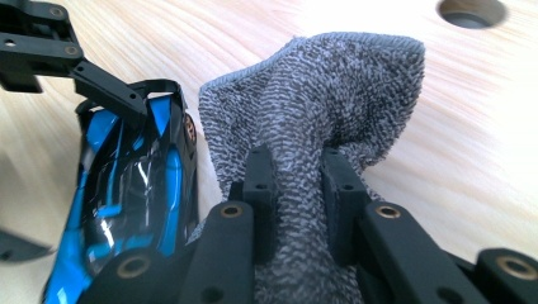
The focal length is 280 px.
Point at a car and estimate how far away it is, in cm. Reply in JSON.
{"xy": [131, 224], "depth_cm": 13.2}
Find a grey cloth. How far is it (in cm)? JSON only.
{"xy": [329, 94], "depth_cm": 8.6}
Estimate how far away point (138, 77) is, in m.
0.231
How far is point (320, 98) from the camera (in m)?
0.084
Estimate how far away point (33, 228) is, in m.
0.170
